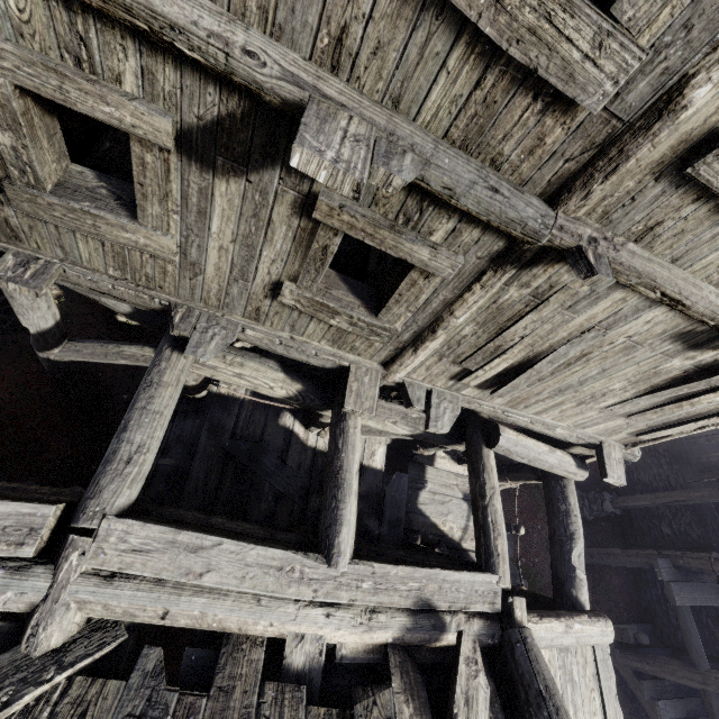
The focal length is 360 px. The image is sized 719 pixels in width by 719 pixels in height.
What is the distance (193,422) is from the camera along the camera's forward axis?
6.48 meters

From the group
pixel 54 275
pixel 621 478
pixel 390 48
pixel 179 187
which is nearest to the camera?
pixel 390 48

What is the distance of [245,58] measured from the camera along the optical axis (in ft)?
6.70

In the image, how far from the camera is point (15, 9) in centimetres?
207

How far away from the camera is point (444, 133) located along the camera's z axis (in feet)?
7.89

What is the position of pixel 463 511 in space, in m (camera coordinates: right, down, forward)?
(2.35, 3.44, 8.12)

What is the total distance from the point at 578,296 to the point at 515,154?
1530mm

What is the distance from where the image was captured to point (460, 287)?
349 centimetres

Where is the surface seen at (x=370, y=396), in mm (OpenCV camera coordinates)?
(140, 478, 4707)

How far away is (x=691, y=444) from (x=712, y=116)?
487 inches

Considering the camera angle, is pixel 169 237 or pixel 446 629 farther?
pixel 446 629

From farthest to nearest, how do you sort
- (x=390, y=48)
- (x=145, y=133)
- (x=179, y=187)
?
1. (x=179, y=187)
2. (x=145, y=133)
3. (x=390, y=48)

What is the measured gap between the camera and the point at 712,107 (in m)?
2.10

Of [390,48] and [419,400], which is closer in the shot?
[390,48]

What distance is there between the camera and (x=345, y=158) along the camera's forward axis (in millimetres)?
2033

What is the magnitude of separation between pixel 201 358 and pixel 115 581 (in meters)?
2.11

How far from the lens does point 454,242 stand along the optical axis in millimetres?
3090

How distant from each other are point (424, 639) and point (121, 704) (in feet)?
8.79

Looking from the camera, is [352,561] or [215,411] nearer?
[352,561]

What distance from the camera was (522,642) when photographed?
4.01m

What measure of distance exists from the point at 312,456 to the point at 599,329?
17.3 ft

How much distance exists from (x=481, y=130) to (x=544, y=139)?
1.37ft

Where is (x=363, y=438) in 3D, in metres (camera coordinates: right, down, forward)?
(0.08, 1.69, 7.65)
